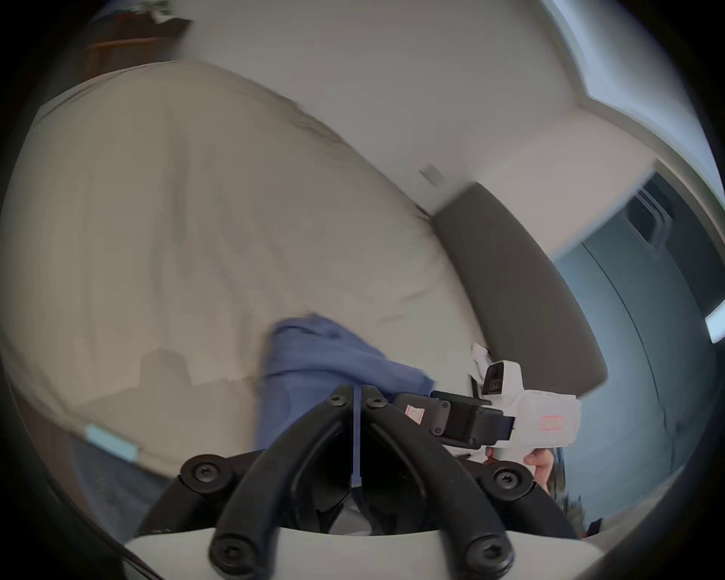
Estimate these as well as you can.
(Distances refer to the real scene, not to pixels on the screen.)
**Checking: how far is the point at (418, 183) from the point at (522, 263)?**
902 mm

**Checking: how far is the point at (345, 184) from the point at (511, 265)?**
920 mm

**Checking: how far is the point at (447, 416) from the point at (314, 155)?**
838 mm

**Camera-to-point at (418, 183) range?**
1398 mm

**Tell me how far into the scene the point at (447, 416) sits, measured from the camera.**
170 mm

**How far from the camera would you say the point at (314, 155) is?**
677 mm

